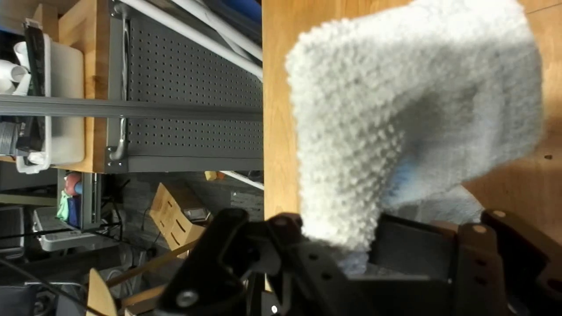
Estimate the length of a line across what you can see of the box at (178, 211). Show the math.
Actual size: about 36.6 cm
Edge pixels: (156, 225), (198, 199)
Size in pixels = sqrt((198 - 156)^2 + (225 - 199)^2) = 49 px
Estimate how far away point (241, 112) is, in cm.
112.7
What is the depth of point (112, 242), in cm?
305.6
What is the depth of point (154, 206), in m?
2.358
